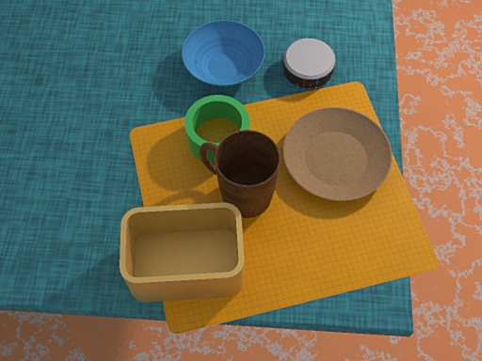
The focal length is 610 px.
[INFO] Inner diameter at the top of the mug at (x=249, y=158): 84 mm
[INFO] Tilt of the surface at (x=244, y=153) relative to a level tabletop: 86 deg
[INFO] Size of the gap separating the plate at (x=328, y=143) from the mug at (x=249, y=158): 30 mm
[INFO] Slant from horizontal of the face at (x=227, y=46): 33 deg
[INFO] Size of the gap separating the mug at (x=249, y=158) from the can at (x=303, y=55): 175 mm
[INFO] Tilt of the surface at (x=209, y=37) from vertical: 47 deg
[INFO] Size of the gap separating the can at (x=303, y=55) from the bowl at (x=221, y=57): 32 mm
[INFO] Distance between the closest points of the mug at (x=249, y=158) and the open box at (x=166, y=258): 15 mm
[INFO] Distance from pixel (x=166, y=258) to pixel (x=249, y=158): 189 mm
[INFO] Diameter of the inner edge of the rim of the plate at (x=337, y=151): 161 mm
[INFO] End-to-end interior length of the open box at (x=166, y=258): 145 mm
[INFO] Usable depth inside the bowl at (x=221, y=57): 38 mm
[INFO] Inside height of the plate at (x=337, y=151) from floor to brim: 18 mm
